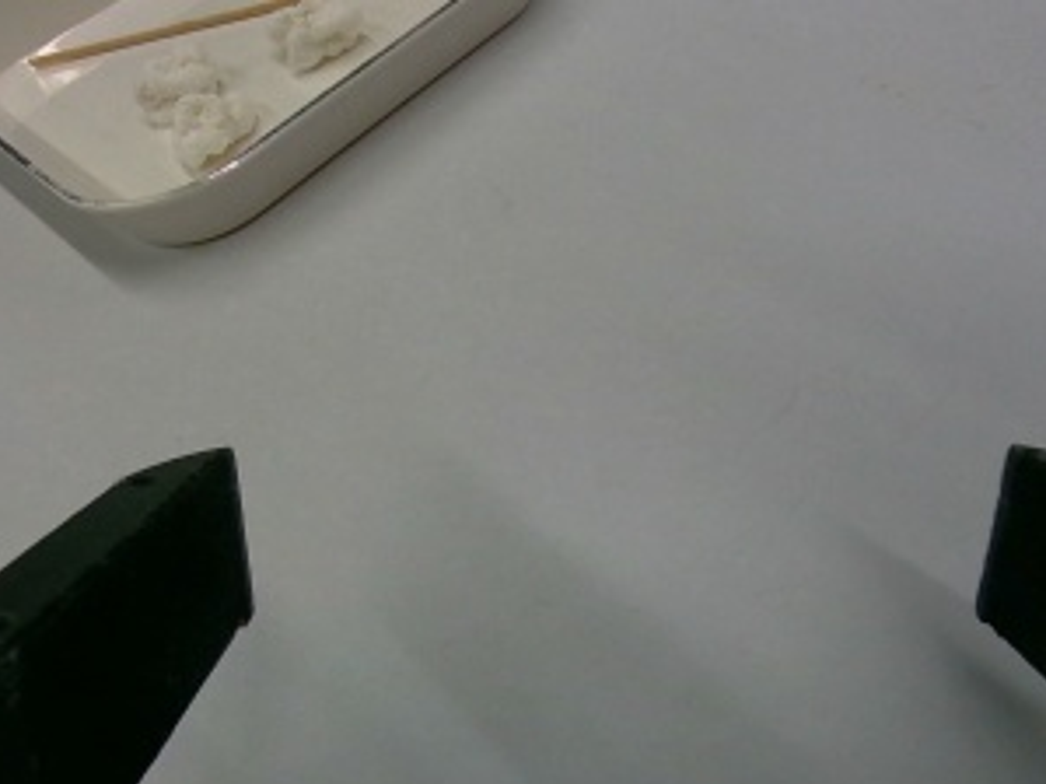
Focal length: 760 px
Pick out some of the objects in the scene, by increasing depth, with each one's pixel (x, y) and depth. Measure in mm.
white cotton ball: [204, 127], 187 mm
white cotton ball: [176, 75], 199 mm

